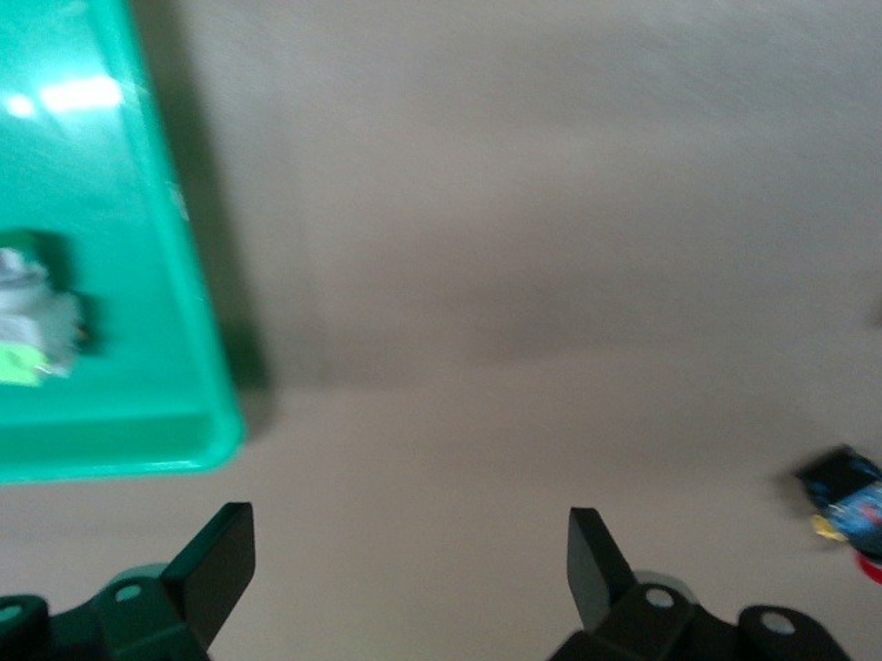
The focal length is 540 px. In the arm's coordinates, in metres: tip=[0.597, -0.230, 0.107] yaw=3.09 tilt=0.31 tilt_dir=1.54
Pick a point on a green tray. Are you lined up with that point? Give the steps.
Green tray: at (145, 405)
Going straight down, the gripper lands at: (422, 374)
Gap right in the picture ≈ -0.143 m
Gap up in the picture ≈ -0.014 m
Picture right, in the arm's axes = (cos(yaw), sin(yaw)) = (cos(3.09), sin(3.09)) = (-0.999, 0.052)
Picture up, in the arm's axes = (-sin(yaw), cos(yaw)) = (-0.052, -0.999)
Move = gap right · picture right + gap up · picture up = -0.143 · (-0.999, 0.052) + (-0.014) · (-0.052, -0.999) = (0.144, 0.007) m
Goal = tip + move = (0.597, -0.230) + (0.144, 0.007) = (0.741, -0.223) m
Length of the move = √(0.144² + 0.007²) = 0.144 m
Lined up (within 0.02 m)? 0.144 ≥ 0.02, so no
